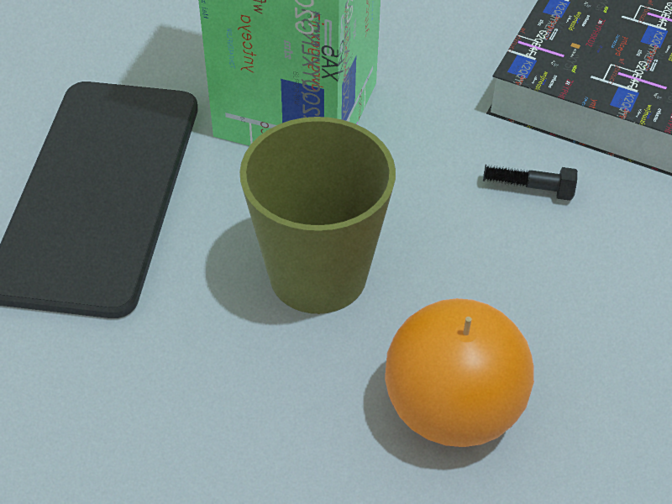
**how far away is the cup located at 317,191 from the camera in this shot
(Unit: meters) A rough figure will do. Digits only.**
0.54

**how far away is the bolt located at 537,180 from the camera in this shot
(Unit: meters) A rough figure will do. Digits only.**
0.57

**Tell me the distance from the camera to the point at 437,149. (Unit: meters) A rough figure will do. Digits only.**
0.60

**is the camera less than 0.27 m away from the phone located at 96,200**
no

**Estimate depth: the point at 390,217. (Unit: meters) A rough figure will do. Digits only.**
0.57

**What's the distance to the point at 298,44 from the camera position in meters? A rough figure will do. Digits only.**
0.53

